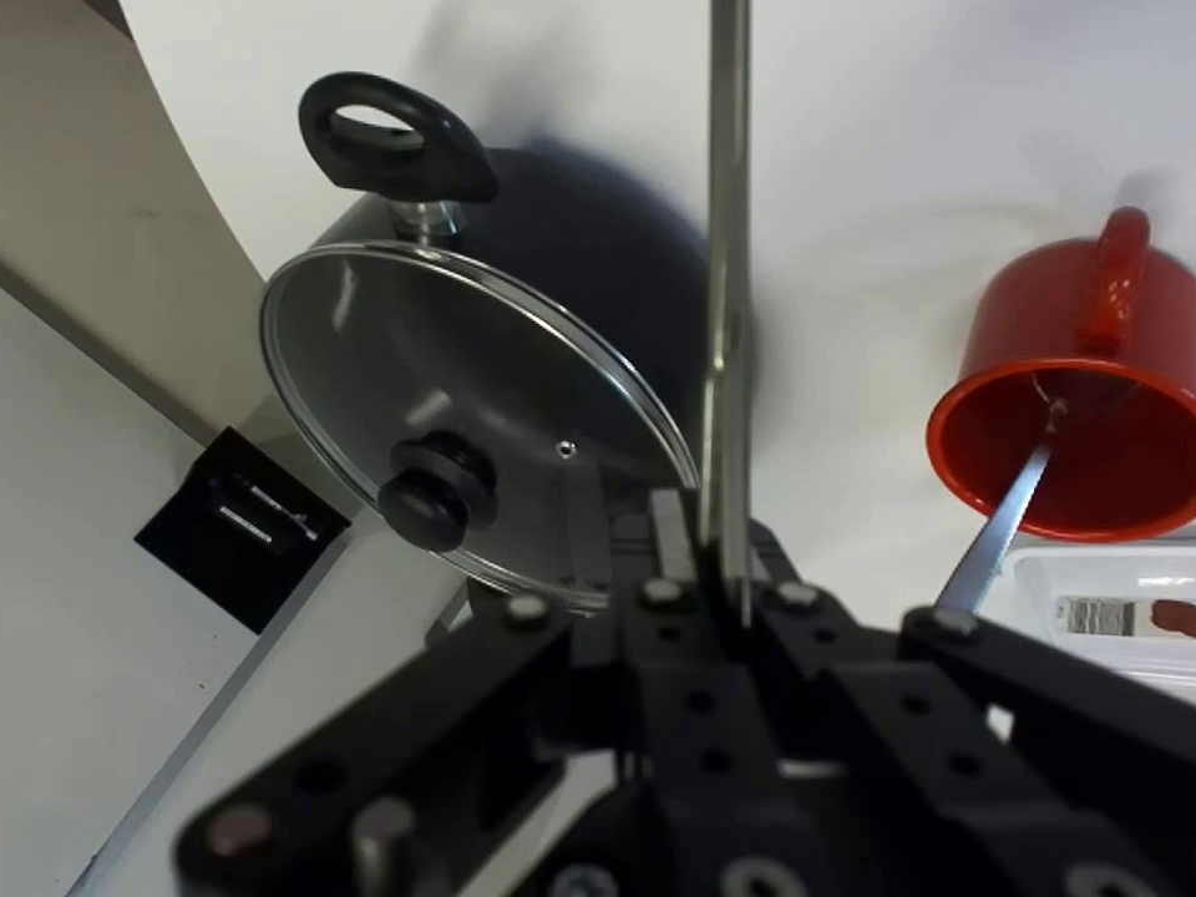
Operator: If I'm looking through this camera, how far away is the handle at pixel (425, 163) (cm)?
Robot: The handle at pixel (425, 163) sits about 33.0 centimeters away.
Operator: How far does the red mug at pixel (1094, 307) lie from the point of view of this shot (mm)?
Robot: Maybe 299 millimeters.
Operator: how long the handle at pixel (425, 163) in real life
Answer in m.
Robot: 0.076 meters, roughly.
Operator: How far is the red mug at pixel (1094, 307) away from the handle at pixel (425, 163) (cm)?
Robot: They're about 23.1 centimeters apart.
